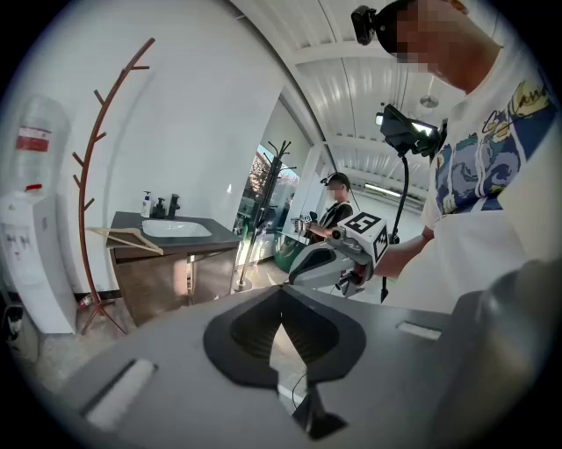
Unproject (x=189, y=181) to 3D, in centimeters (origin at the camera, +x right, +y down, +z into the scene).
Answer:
(-73.4, -33.4, 90.2)

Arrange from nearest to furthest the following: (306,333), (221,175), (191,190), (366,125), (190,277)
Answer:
(306,333) < (190,277) < (191,190) < (221,175) < (366,125)

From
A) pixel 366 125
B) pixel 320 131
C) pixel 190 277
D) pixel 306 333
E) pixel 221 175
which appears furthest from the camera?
pixel 320 131

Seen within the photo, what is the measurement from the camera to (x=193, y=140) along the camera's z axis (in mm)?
802

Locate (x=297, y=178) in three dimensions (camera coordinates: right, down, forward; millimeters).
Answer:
(325, -947, 2711)

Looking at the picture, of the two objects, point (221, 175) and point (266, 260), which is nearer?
point (221, 175)

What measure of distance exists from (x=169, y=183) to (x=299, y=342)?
1159 mm

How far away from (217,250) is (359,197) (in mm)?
5014

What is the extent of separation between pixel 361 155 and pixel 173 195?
392.2 centimetres

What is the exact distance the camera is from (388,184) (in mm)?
3412

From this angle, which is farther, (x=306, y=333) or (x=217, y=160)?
(x=217, y=160)

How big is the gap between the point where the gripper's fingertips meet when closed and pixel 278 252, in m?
2.194

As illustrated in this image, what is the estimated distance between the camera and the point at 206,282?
0.781 meters

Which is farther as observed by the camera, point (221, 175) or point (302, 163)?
point (302, 163)

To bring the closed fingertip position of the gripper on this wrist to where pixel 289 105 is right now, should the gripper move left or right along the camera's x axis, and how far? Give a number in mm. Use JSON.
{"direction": "right", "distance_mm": 105}

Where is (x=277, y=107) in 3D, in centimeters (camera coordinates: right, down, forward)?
(-6.8, -163.9, 152.2)

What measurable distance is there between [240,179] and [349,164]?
379.9 cm

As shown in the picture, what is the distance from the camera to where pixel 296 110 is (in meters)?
1.697

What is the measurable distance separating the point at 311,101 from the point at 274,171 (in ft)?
4.110

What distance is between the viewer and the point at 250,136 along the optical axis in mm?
1213

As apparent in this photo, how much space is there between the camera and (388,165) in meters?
2.735

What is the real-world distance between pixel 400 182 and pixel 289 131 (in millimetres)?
3772

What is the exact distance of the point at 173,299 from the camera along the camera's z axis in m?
0.611

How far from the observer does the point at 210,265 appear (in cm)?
77.3

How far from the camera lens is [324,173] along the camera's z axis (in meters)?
3.593

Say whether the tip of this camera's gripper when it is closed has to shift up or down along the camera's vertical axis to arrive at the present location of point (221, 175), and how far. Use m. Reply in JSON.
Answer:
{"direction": "up", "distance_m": 0.495}

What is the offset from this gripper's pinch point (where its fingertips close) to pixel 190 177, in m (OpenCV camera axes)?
(-0.730, -0.416, 0.795)
